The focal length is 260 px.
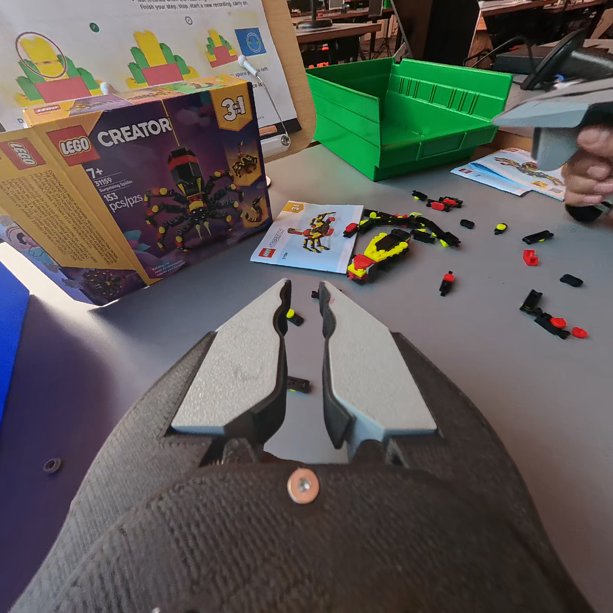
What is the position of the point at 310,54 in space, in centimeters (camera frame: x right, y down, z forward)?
(2.7, -160.1, 163.5)

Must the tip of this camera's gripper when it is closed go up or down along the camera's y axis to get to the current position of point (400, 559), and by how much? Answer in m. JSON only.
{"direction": "down", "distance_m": 0.056}

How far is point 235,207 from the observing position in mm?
271

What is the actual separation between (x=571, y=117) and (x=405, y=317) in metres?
0.215

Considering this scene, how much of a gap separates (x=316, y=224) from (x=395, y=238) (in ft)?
0.326

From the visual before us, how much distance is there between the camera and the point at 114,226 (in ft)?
0.696

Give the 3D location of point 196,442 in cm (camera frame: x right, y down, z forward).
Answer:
(-2.6, 3.2, 6.1)

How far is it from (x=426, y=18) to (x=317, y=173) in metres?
0.641

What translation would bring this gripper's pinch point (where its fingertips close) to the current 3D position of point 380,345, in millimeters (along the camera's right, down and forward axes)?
(26, 29, -64)

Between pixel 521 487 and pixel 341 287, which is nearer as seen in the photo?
pixel 521 487

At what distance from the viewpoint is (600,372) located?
17.9 cm

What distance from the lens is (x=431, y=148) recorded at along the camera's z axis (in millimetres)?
363

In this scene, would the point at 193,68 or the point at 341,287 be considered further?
the point at 193,68

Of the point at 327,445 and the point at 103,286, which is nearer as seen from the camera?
the point at 327,445

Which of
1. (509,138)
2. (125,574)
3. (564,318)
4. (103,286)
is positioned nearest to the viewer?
(125,574)

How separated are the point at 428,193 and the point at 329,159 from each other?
191 mm

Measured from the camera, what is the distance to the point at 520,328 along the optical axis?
20.6 cm

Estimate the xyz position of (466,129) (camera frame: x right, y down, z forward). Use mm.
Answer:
(227, -250, 364)

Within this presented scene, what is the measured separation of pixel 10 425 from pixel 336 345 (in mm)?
242

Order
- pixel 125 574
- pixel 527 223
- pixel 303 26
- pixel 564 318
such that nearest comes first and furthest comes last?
1. pixel 125 574
2. pixel 564 318
3. pixel 527 223
4. pixel 303 26

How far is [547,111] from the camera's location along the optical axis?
22.2 cm

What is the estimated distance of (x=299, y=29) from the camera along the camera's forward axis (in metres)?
1.717

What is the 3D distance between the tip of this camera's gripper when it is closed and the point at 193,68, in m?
0.287

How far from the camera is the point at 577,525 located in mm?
130

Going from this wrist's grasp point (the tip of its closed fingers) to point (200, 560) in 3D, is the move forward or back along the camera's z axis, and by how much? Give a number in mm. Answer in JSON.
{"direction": "back", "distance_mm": 111}

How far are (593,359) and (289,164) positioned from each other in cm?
45.4

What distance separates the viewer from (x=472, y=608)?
0.037 meters
